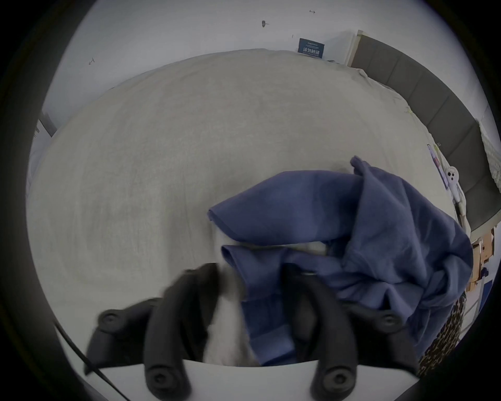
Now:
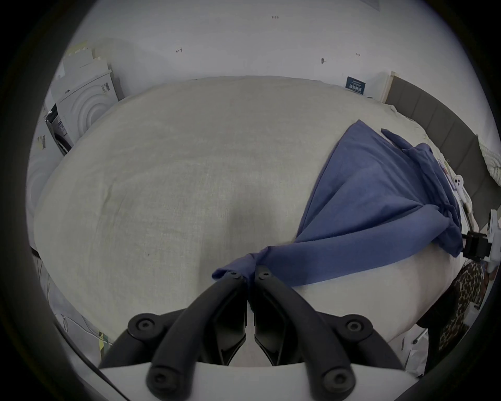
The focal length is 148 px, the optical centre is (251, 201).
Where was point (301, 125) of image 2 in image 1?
[138, 205]
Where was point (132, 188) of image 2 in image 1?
out of view
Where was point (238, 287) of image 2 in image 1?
on the gripper
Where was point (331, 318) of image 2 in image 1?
on the gripper
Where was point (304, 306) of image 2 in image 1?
on the gripper
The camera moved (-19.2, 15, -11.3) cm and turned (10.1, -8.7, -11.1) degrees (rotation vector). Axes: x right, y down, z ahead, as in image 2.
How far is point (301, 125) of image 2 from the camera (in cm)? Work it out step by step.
Match in image 1: (138, 205)
Lens distortion: too large to triangulate
Estimated depth ≈ 24.8 cm
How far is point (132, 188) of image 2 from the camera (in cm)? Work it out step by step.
Match in image 1: out of view, so can't triangulate
Estimated depth ≈ 15.9 cm
